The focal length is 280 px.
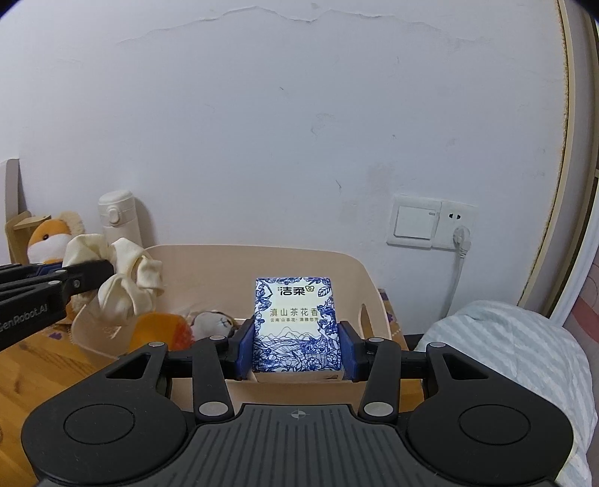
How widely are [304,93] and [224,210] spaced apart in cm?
21.8

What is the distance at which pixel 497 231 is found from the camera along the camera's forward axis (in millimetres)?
437

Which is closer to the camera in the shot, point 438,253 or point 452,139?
point 452,139

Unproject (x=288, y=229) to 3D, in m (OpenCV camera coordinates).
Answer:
(-0.015, -0.055, 0.446)

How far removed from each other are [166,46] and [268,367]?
45.8 cm

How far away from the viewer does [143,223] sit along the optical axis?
0.439 m

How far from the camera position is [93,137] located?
1.167 ft

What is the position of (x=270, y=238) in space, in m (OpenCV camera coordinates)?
(-0.045, -0.042, 0.453)

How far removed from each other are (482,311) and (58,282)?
526 mm

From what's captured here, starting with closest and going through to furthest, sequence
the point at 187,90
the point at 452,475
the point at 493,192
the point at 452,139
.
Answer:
the point at 452,475 → the point at 187,90 → the point at 452,139 → the point at 493,192

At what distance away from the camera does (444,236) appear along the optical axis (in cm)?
44.1

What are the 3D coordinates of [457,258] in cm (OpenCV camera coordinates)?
(29.8, -1.0, 46.6)

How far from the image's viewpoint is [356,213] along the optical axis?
431 millimetres

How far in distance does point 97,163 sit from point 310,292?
1.550 feet

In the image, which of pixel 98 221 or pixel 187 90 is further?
pixel 98 221

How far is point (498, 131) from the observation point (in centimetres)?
34.8

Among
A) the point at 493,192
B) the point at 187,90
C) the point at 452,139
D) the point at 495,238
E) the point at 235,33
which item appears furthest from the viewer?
the point at 495,238

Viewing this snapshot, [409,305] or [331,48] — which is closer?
[331,48]

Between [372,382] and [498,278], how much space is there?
1.909 feet

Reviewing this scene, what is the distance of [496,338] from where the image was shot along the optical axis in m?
0.332

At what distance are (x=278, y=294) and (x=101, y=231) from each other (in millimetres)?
479

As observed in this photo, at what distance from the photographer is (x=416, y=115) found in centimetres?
35.2

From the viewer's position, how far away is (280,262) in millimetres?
356
